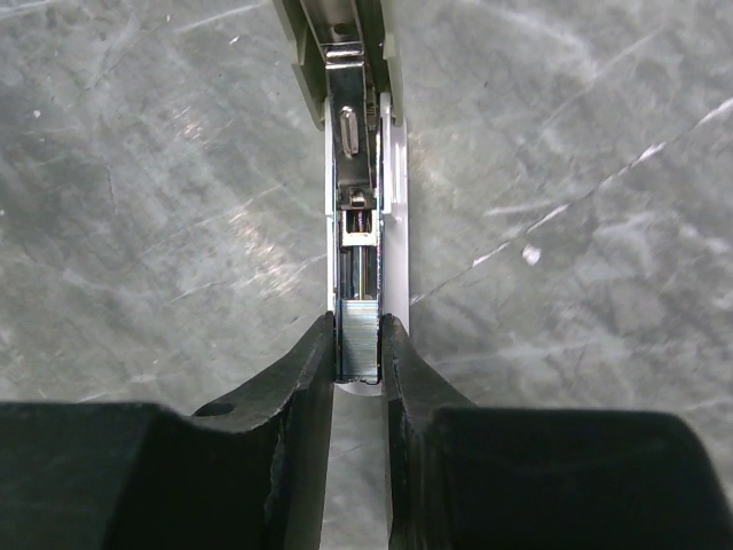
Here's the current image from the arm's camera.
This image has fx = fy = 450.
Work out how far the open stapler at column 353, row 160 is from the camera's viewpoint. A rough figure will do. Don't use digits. thirteen centimetres
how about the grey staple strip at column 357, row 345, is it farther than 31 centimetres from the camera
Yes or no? no
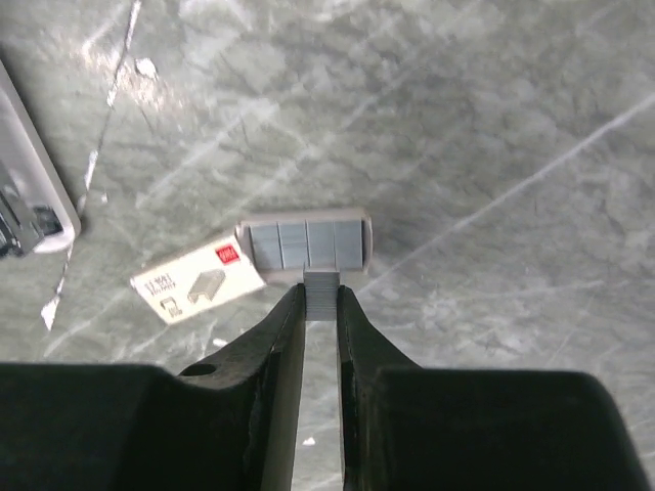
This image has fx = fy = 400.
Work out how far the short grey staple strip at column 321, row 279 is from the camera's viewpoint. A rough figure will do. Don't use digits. fourteen centimetres
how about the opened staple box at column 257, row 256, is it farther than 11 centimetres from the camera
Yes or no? yes
